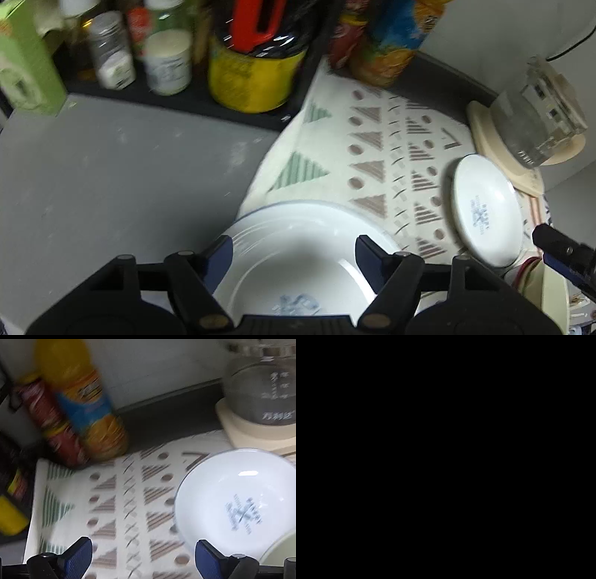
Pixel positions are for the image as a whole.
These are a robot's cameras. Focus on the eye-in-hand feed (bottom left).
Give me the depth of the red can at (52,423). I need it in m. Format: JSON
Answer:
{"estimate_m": 0.415}
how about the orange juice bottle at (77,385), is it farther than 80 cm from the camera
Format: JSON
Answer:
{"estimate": false}
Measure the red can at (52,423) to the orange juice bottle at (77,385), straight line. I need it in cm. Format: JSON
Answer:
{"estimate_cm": 9.8}
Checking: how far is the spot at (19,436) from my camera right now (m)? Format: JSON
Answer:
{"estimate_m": 0.451}
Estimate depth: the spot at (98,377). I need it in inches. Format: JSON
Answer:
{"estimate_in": 14.7}
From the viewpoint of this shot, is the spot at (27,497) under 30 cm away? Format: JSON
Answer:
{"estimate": false}
